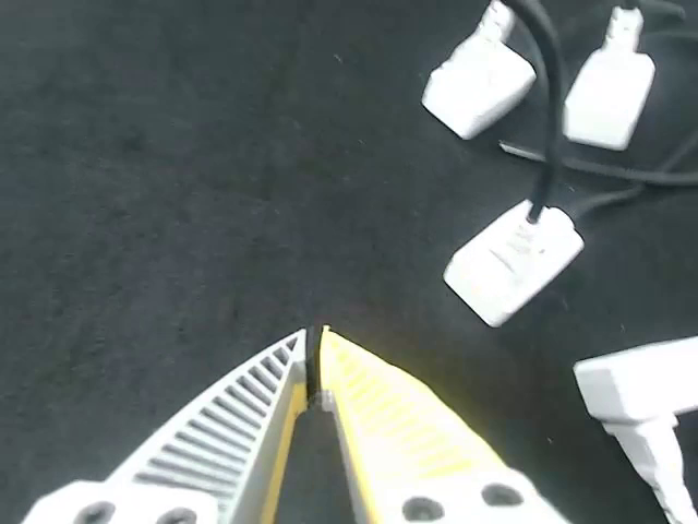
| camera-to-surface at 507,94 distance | 23.1 centimetres |
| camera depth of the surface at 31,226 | 20.4 centimetres |
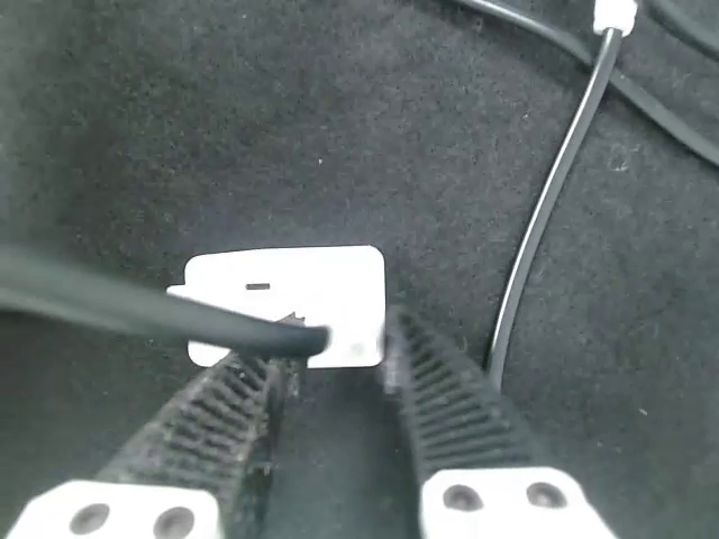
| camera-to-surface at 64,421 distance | 14.3 centimetres |
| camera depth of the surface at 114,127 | 14.0 centimetres |
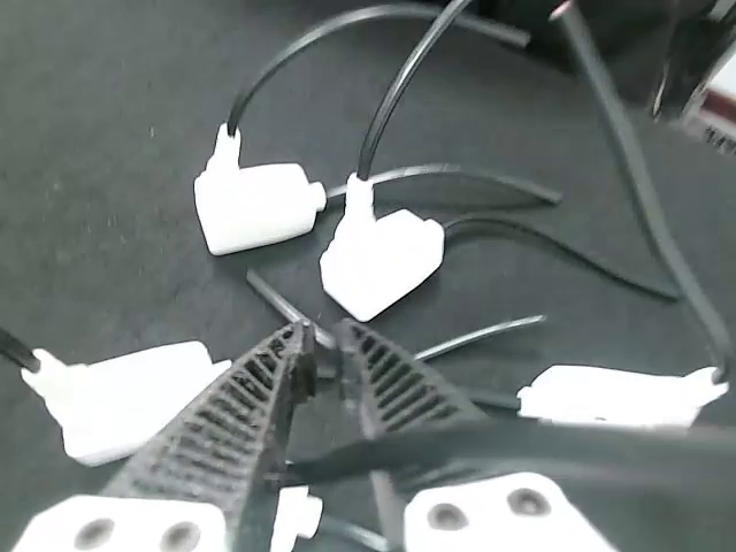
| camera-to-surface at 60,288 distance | 21.7 centimetres |
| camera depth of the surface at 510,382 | 22.3 centimetres |
